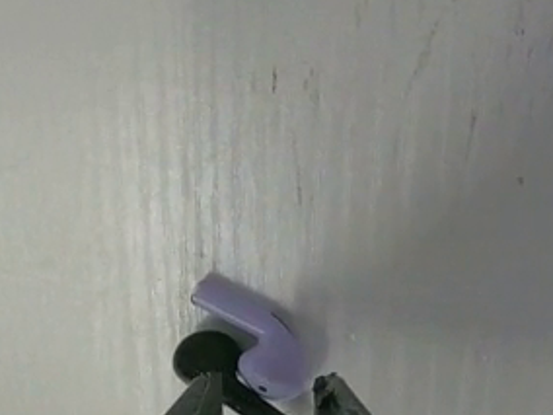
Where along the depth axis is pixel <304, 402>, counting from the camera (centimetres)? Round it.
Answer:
It's about 17 centimetres away.
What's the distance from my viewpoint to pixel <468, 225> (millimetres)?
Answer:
Looks like 154 millimetres.
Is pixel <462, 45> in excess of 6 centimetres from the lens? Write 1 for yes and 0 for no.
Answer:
1
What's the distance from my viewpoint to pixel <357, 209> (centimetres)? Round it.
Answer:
The depth is 16 centimetres.
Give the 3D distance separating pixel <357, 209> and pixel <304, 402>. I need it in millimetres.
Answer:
It comes to 48 millimetres.
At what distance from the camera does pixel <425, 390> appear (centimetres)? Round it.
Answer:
17 centimetres, roughly.
